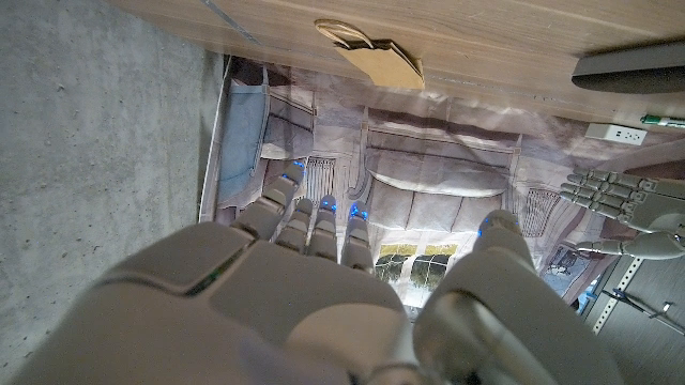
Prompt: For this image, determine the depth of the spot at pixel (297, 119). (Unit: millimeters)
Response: approximately 813 millimeters

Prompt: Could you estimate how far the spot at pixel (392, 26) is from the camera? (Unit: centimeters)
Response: approximately 29.5 centimeters

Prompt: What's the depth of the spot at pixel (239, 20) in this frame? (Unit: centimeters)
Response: approximately 38.4 centimeters

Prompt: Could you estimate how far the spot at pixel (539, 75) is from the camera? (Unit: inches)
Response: approximately 15.7 inches

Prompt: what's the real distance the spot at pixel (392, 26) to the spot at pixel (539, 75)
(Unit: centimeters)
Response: approximately 28.6 centimeters

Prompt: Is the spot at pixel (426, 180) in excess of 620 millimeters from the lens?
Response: yes

